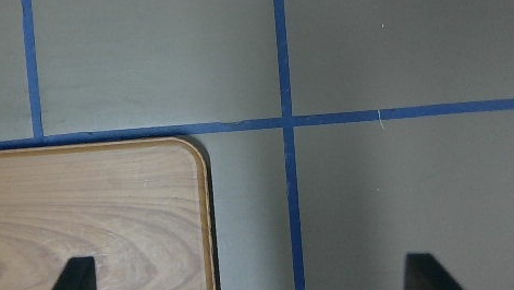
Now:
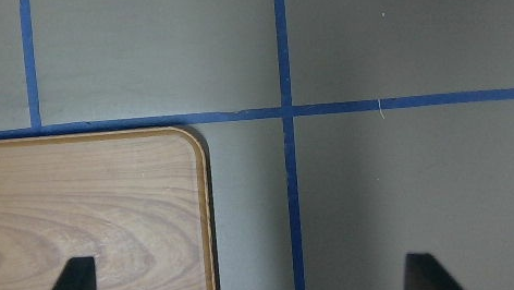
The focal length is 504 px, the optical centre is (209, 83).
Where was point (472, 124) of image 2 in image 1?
[471, 134]
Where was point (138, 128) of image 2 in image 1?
[140, 138]
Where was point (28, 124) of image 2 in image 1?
[31, 134]
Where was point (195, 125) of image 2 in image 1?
[196, 136]
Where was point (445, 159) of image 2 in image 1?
[445, 169]
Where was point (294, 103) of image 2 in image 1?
[294, 113]
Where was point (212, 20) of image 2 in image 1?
[213, 31]
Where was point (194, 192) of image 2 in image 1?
[195, 202]
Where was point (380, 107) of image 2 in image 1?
[380, 117]
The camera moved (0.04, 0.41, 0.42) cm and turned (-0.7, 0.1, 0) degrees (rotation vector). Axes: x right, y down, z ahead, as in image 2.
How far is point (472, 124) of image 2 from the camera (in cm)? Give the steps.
Match in image 1: (471, 134)
Lens distortion: small
Without the rotation = (471, 134) rotated by (0.7, -0.1, 0) degrees = (470, 128)
Disparity in y = 128 - 124 = 4 px, too small to triangulate
Depth by eye ≈ 47.6 cm
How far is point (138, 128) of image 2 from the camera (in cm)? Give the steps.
Match in image 1: (140, 138)
Lens distortion: small
Without the rotation = (140, 138) rotated by (0.7, -0.1, 0) degrees = (139, 132)
Disparity in y = 132 - 128 = 4 px, too small to triangulate
Depth by eye ≈ 48.9 cm
